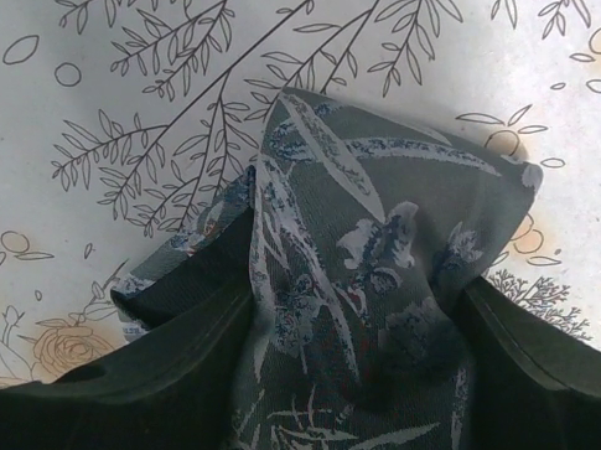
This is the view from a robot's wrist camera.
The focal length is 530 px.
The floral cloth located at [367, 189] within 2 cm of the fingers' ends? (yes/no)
No
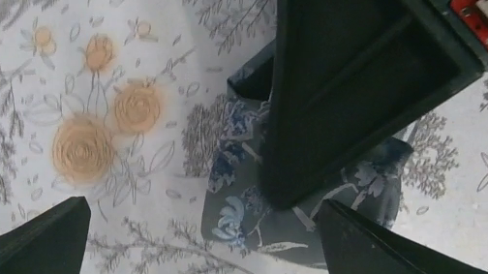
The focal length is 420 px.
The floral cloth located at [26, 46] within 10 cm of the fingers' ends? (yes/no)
No
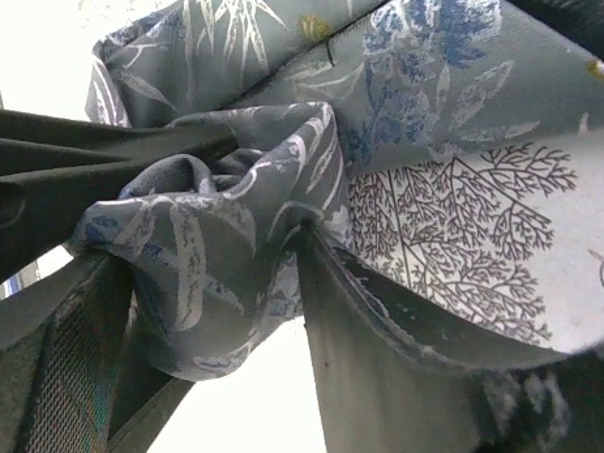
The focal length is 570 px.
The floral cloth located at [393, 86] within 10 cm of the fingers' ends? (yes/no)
Yes
